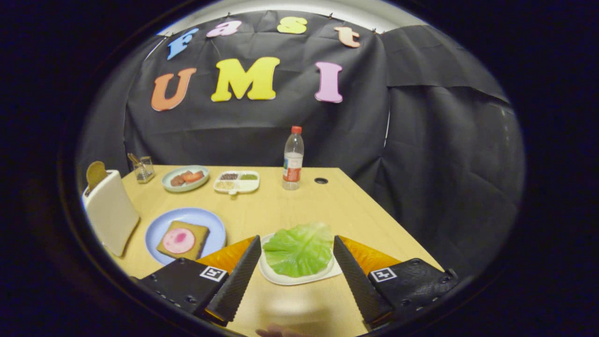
Question: Could you estimate how far pixel <406, 156> is from the camera?
A. 0.707 meters
B. 1.513 meters
Answer: A. 0.707 meters

Question: What's the depth of pixel <381, 273> in this frame?
A. 0.042 meters
B. 0.060 meters
C. 0.021 meters
D. 0.030 meters
Answer: B. 0.060 meters

Question: For pixel <426, 154> and the leafy greens at <299, 249>, which is farther from the camera?
A. the leafy greens at <299, 249>
B. pixel <426, 154>
Answer: B. pixel <426, 154>

Question: Estimate how far from the lens the blue plate at <211, 220> is.
A. 0.160 meters
B. 0.273 meters
Answer: B. 0.273 meters

Question: Between pixel <345, 229> and pixel <195, 194>, which is at greater depth?
A. pixel <195, 194>
B. pixel <345, 229>
Answer: A. pixel <195, 194>

Question: need distance the leafy greens at <299, 249> to the blue plate at <211, 220>
A. 0.205 meters
B. 0.059 meters
C. 0.089 meters
D. 0.135 meters
Answer: A. 0.205 meters

Question: Which is closer to the camera if you compare pixel <284, 217> and pixel <397, 188>?
A. pixel <284, 217>
B. pixel <397, 188>
Answer: A. pixel <284, 217>

Question: Could you tell me how far apart pixel <426, 154> and pixel <406, 156> really are?
A. 0.296 meters
B. 0.139 meters
C. 0.630 meters
D. 0.065 meters
Answer: B. 0.139 meters

